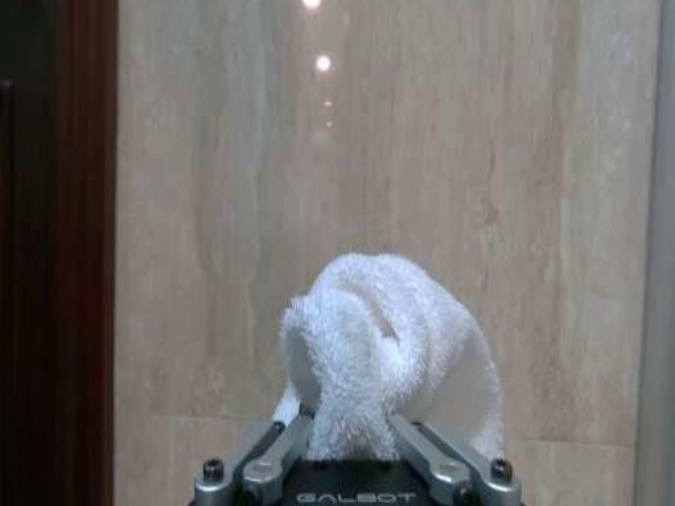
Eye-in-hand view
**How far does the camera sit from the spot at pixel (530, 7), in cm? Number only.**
43.6

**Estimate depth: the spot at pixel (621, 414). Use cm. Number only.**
42.9

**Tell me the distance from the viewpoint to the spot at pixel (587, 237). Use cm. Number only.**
43.3

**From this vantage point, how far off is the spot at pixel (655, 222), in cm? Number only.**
42.3

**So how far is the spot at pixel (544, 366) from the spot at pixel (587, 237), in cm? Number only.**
10.6

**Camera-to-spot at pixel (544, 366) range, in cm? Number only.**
43.0

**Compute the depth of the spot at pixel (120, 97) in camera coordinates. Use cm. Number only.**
43.7

